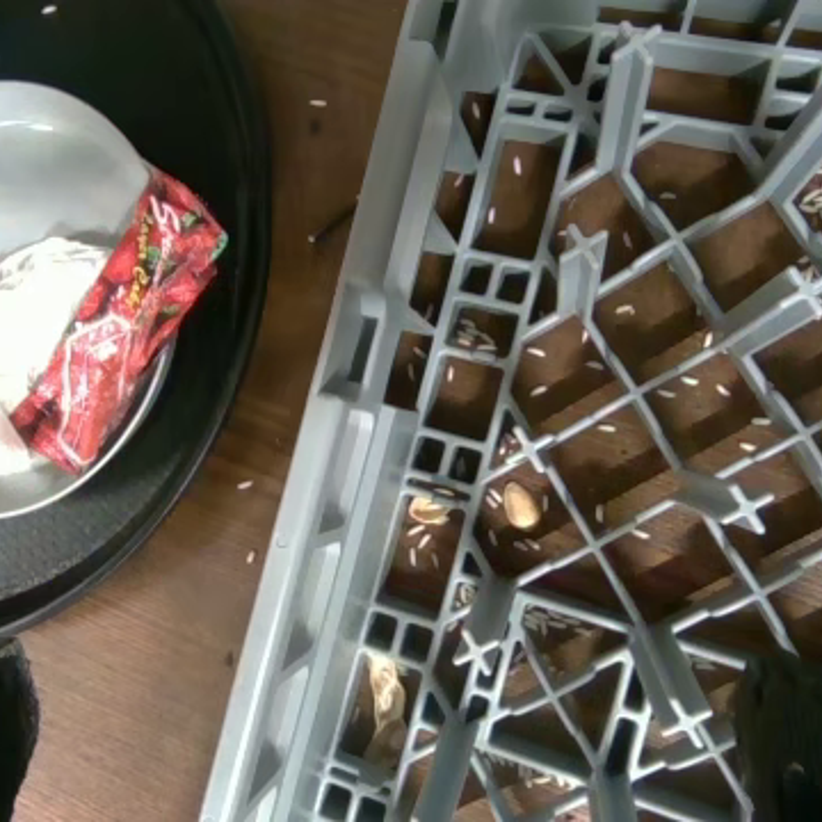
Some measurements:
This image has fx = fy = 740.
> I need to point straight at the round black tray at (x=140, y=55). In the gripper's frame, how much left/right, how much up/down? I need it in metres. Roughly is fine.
The in-plane displacement from the gripper axis to the round black tray at (x=140, y=55) amounts to 0.10 m left and 0.08 m up.
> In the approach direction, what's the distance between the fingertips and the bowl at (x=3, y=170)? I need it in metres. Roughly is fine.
About 0.28 m.
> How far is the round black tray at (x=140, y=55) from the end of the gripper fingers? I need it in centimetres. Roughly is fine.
The round black tray at (x=140, y=55) is 31 cm away.
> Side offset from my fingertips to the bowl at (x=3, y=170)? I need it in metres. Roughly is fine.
I'd say 0.17 m left.
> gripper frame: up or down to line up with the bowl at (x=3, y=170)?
For pointing at the bowl at (x=3, y=170), the required vertical shift in the gripper frame is up.
